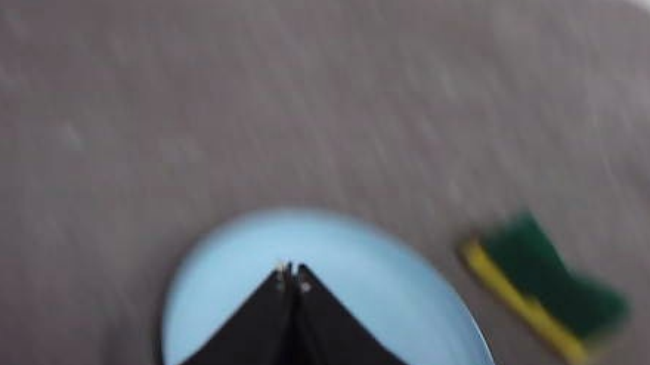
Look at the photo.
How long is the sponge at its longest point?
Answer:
Around 114mm, longest side.
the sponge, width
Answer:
I'd estimate 51mm.
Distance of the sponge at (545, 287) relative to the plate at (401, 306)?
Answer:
Looks like 117mm.
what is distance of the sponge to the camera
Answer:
That's 484mm.
